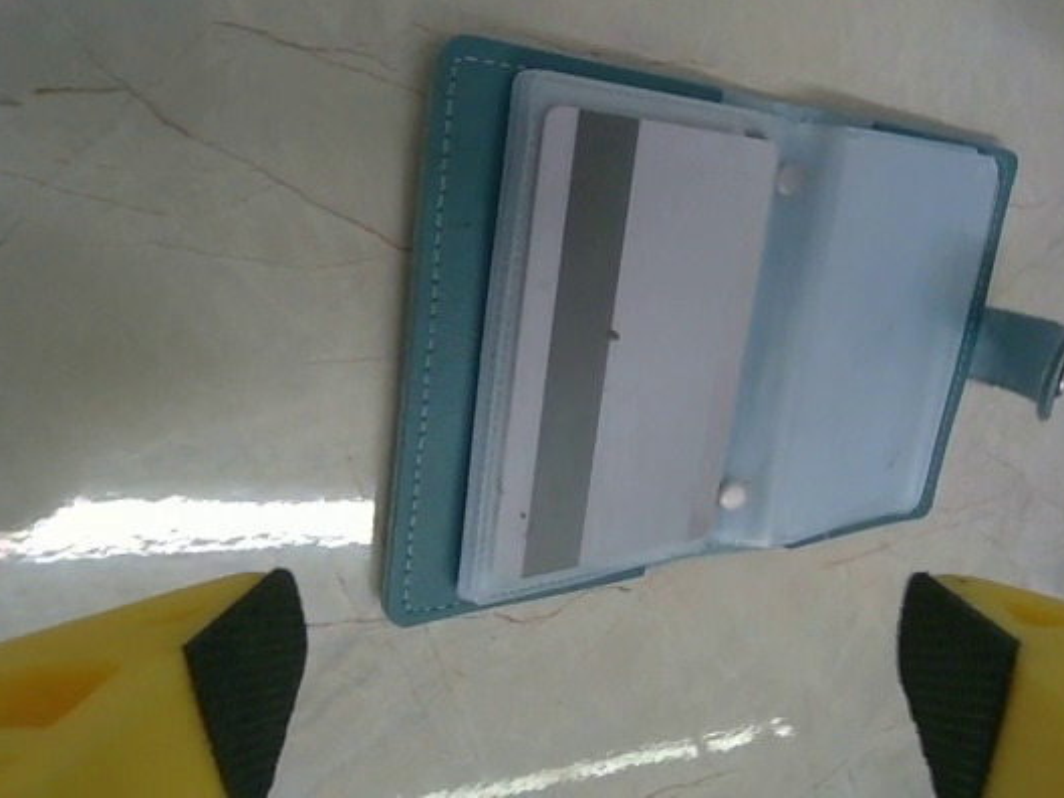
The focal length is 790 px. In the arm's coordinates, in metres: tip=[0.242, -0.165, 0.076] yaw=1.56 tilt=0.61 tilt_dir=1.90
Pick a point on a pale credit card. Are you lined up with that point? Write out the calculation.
Pale credit card: pixel (637, 345)
Going straight down, the gripper lands at: (427, 455)
Offset right in the image ≈ 0.041 m
Offset up in the image ≈ 0.014 m
Image right, in the arm's axes = (cos(yaw), sin(yaw)) = (cos(1.56), sin(1.56)) = (0.011, 1.000)
Image up, in the arm's axes = (-sin(yaw), cos(yaw)) = (-1.000, 0.011)
Move = offset right × image right + offset up × image up = 0.041 × (0.011, 1.000) + 0.014 × (-1.000, 0.011) = (-0.014, 0.041) m
New position = tip + move = (0.242, -0.165) + (-0.014, 0.041) = (0.228, -0.124) m
Distance to move = √((-0.014)² + 0.041²) = 0.043 m
Lined up (within 0.02 m)? 0.043 ≥ 0.02, so no
